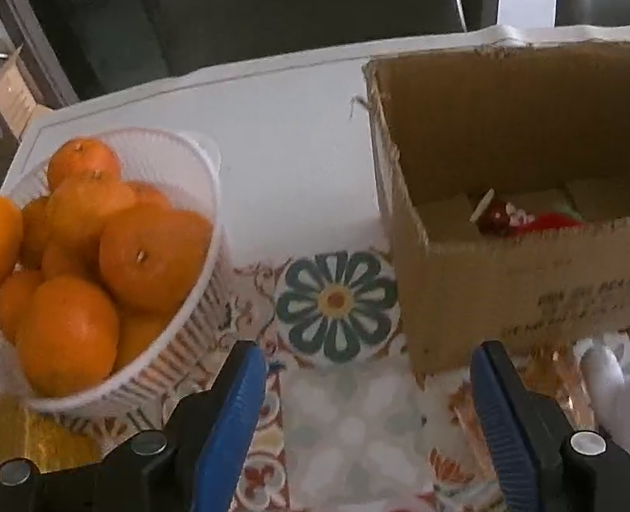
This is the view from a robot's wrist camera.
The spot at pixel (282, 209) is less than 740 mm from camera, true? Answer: yes
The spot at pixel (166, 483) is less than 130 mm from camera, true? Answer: yes
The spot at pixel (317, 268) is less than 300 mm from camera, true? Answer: no
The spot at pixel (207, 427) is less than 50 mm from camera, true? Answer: no
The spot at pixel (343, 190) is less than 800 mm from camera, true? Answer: yes
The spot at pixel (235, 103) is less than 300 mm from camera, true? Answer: no
